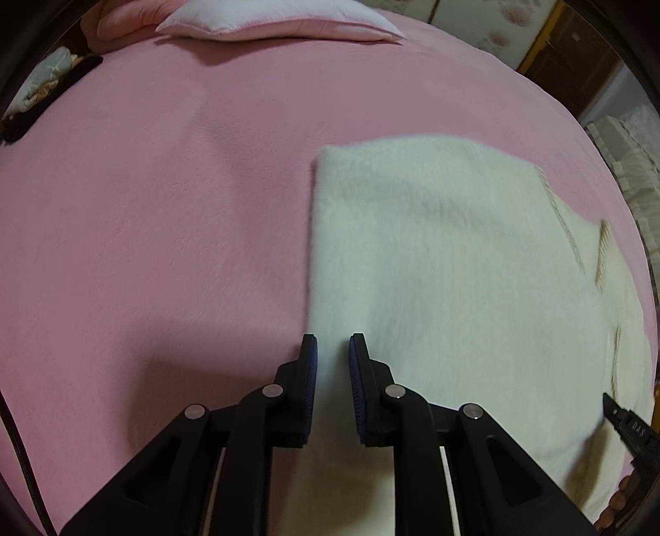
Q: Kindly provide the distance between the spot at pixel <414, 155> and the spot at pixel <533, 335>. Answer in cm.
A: approx 16.5 centimeters
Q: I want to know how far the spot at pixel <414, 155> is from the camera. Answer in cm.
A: The camera is 18.1 centimeters from the spot at pixel <414, 155>.
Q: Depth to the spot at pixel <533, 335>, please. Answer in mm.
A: I'd say 131 millimeters.
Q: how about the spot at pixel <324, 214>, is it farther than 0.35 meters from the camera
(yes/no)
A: No.
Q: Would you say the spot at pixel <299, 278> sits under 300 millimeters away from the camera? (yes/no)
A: Yes.
